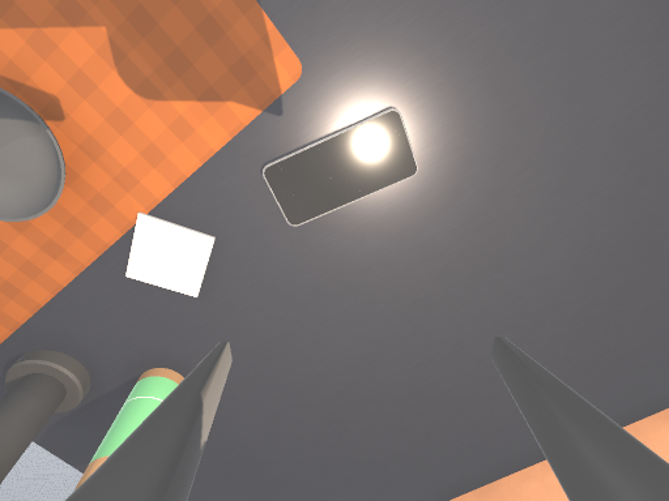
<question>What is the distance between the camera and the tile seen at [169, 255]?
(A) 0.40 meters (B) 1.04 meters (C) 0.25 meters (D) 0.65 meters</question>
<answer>A</answer>
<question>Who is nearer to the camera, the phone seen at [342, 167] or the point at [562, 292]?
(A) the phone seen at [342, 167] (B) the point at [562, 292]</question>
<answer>A</answer>
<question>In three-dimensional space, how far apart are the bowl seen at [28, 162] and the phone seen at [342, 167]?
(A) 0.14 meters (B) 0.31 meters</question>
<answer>B</answer>
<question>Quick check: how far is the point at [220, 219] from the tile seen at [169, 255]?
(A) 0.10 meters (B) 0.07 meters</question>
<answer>B</answer>
